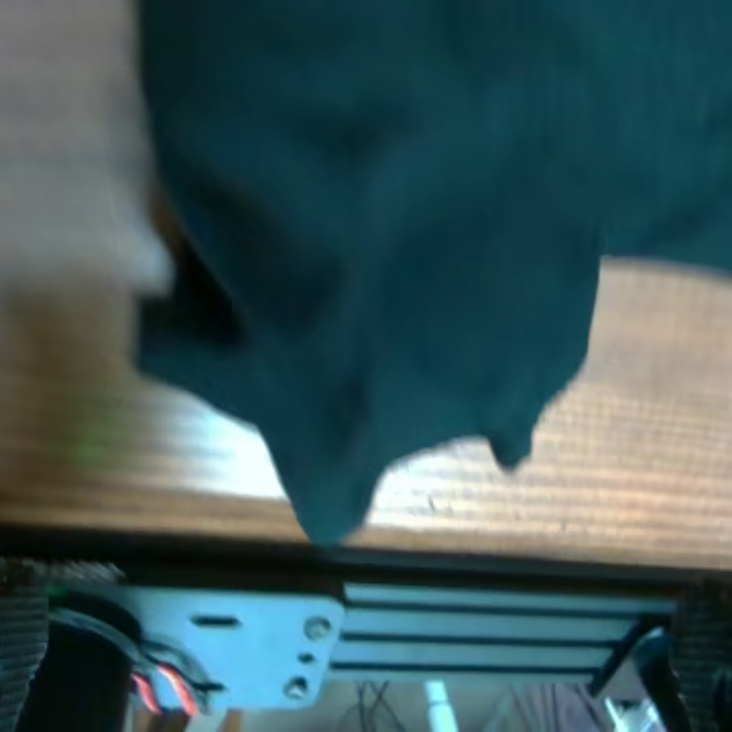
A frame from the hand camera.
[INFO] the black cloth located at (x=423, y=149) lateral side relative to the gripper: Right
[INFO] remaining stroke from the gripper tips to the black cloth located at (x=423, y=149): 10 centimetres
